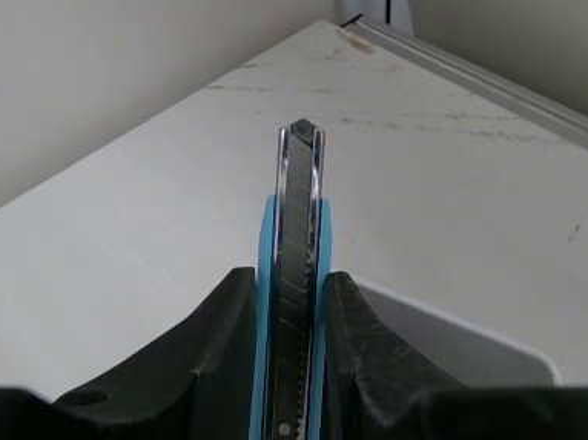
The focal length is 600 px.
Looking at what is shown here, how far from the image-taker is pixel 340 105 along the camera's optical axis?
1.498ft

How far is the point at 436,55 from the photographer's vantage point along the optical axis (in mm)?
498

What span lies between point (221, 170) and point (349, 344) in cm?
34.0

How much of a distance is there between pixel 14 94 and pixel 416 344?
0.347 metres

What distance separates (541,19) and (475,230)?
20.1 cm

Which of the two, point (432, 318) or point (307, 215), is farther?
point (432, 318)

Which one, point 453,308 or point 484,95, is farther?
point 484,95

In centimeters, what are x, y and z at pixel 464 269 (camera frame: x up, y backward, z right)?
(-2.8, -34.5, 9.9)

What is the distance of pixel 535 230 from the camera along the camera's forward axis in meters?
0.356

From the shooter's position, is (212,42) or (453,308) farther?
(212,42)

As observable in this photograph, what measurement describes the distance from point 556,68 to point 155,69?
0.317 meters

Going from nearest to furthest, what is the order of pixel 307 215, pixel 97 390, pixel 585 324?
pixel 97 390 < pixel 307 215 < pixel 585 324

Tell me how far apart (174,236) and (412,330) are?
0.237 metres

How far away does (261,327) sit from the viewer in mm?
129

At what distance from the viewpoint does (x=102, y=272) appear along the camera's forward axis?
378 millimetres

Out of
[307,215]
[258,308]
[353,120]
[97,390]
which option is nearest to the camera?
[97,390]

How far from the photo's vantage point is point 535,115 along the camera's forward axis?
431 mm

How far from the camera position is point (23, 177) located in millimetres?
447

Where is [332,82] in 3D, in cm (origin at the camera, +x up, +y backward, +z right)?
(11.0, -47.7, 3.1)

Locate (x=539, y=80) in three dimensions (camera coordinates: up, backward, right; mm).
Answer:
(115, -488, 203)

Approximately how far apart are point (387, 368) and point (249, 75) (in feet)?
1.436

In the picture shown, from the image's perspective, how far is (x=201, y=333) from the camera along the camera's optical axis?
0.102 meters

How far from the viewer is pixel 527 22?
1.530 ft
